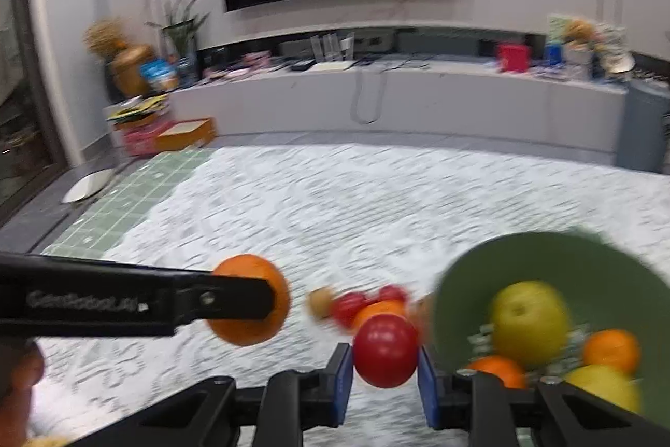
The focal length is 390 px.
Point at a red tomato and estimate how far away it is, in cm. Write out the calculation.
Position in the image: (385, 347)
Endpoints: (385, 313), (385, 387)
Apparent size = 387 - 313 = 74 px
True size ≈ 2.8 cm
Depth = focal length × true size / apparent size = 390 × 2.8 / 74 = 14.8 cm
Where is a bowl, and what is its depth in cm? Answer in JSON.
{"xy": [606, 288], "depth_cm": 27.9}
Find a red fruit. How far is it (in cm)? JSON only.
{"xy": [390, 293], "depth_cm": 32.6}
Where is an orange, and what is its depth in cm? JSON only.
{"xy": [615, 349], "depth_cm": 24.5}
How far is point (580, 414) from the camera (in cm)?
7.7
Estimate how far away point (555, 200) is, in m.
0.480
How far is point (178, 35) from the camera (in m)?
1.727
